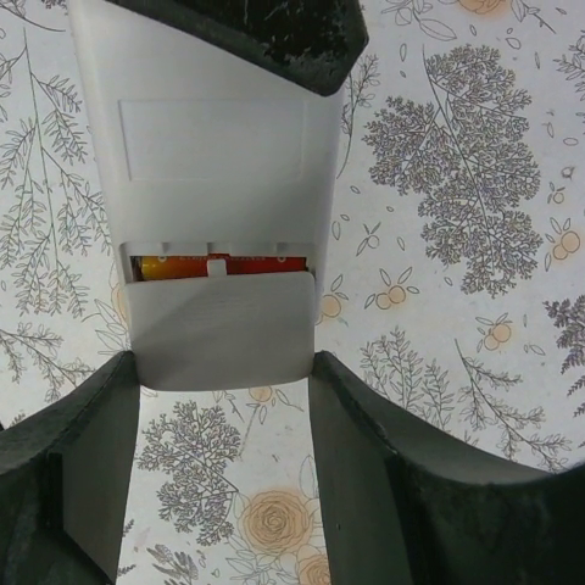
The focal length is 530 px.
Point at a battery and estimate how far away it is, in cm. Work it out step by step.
Location: (155, 267)
Edges: (136, 268), (306, 263)
Apparent size = √((306 − 136)² + (268 − 263)²) = 170 px
True size ≈ 4.3 cm
Distance = focal length × true size ÷ apparent size = 530 × 4.3 ÷ 170 = 13.4 cm
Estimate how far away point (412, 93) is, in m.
0.276
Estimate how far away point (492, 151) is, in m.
0.277
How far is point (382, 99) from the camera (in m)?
0.277
